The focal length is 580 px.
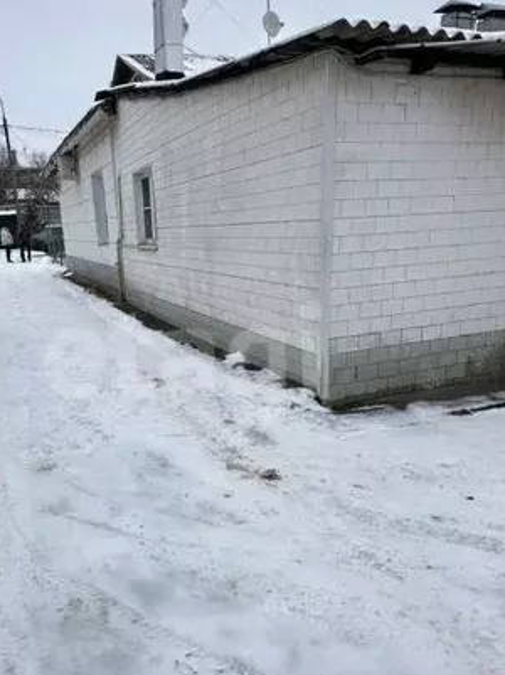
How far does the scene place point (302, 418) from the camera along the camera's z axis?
5.08 metres

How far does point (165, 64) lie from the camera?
8.92 metres

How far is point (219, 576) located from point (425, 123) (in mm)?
4268

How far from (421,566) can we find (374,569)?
0.81ft

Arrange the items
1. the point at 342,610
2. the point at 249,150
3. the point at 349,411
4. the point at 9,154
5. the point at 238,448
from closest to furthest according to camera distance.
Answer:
1. the point at 342,610
2. the point at 238,448
3. the point at 349,411
4. the point at 249,150
5. the point at 9,154

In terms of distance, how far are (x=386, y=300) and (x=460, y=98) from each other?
6.17 ft

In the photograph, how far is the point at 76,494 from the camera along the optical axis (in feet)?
11.9

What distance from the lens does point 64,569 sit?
9.35 feet

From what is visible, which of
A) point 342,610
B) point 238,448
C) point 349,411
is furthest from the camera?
point 349,411

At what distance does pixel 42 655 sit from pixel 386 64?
16.2 feet

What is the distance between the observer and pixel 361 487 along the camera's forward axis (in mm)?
3883

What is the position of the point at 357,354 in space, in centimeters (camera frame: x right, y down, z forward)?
(93, 17, 547)

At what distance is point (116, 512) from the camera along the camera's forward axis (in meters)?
3.42

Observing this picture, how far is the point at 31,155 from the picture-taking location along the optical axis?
5909cm

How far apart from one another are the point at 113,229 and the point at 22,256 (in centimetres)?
1554

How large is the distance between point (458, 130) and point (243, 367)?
306 cm

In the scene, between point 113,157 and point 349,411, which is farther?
point 113,157

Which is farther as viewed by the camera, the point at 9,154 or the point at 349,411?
the point at 9,154

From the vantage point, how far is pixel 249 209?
21.0 ft

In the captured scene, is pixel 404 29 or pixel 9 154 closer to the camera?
pixel 404 29

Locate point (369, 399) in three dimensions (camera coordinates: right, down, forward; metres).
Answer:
(1.06, 0.60, 5.57)

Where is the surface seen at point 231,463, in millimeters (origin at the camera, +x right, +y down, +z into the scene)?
(-168, 926, 4194)

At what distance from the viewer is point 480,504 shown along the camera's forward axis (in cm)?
370
